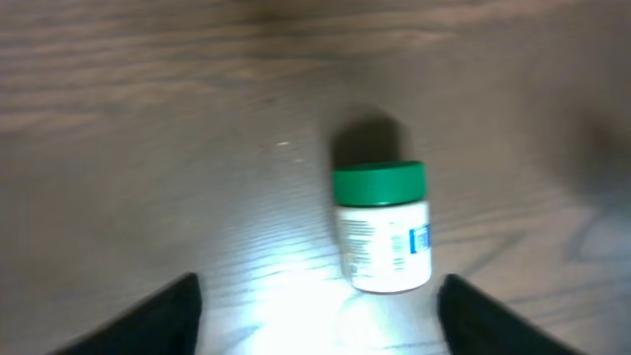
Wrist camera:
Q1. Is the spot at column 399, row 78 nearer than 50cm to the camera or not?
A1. yes

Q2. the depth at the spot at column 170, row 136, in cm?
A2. Close to 25.0cm.

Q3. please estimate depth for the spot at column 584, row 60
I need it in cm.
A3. 27.2cm.

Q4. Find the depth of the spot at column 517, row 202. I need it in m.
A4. I'd estimate 0.280m.

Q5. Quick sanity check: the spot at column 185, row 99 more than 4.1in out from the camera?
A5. yes

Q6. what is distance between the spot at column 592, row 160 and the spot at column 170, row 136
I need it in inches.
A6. Around 14.3in, point to point.

